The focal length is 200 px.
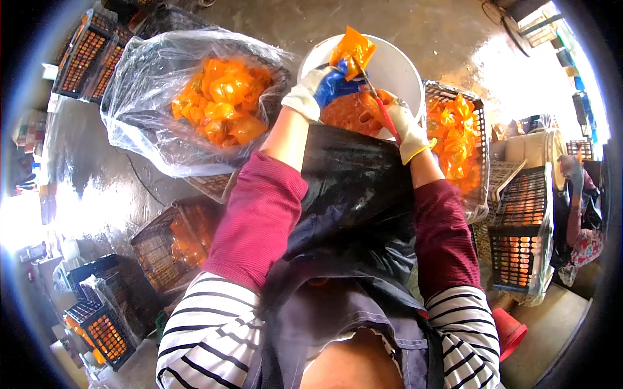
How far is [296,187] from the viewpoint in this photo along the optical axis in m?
0.287

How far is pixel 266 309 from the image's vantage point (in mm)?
165

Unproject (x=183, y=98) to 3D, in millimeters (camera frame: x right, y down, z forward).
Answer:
(-410, -289, 487)

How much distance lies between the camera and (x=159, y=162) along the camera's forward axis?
14.57 inches

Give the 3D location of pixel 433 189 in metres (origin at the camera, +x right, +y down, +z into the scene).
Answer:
(0.197, 0.001, 0.284)

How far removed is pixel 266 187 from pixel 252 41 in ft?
1.274

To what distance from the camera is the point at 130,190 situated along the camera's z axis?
2.667ft

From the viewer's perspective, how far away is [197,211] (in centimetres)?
68.8

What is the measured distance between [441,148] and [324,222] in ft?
1.683

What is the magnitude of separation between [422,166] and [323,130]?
186 millimetres

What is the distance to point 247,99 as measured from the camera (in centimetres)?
51.2

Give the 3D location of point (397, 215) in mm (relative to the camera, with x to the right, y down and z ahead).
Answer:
(179, 55, 393)

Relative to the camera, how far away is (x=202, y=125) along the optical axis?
1.720 feet

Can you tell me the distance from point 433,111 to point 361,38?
0.426m

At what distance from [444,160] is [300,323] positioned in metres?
0.680

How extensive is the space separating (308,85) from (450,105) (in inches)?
21.99

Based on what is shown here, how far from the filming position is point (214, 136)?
515 millimetres

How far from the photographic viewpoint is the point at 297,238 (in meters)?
0.369
